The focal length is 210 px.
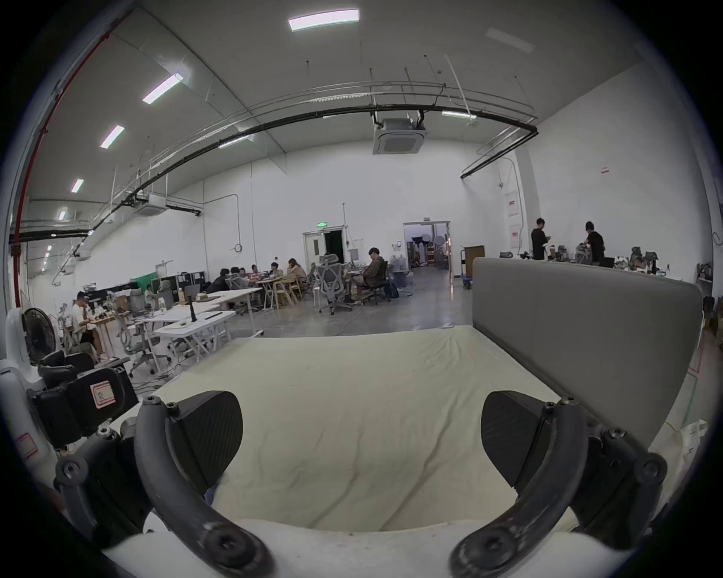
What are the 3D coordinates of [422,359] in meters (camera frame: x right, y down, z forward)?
(0.336, 0.390, 1.111)

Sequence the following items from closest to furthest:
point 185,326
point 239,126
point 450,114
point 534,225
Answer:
point 185,326
point 239,126
point 450,114
point 534,225

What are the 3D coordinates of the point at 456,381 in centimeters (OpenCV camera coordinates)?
(43.3, 41.9, 85.5)

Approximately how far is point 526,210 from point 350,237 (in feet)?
20.776

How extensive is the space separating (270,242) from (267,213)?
113.3 centimetres

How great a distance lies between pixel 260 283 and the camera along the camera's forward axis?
5.063 metres

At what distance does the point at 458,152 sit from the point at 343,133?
4341mm

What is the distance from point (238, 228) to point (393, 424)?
28.458ft

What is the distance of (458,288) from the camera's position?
5.635 m

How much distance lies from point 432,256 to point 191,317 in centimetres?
764.6

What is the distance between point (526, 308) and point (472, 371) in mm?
412

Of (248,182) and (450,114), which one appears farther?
(248,182)

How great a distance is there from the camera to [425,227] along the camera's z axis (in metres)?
7.389

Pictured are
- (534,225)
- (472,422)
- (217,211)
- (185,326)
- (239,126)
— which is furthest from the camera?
(217,211)

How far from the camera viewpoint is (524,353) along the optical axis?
0.839m

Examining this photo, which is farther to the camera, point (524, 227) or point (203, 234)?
point (203, 234)

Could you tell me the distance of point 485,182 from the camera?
672.7 centimetres

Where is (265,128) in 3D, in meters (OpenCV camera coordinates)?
(-1.754, -2.937, 2.925)

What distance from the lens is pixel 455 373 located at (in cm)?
92.5

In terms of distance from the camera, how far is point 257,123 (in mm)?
4336

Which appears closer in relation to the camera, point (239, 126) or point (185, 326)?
point (185, 326)

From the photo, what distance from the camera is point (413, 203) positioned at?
22.980 feet

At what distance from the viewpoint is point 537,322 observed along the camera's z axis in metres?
0.748
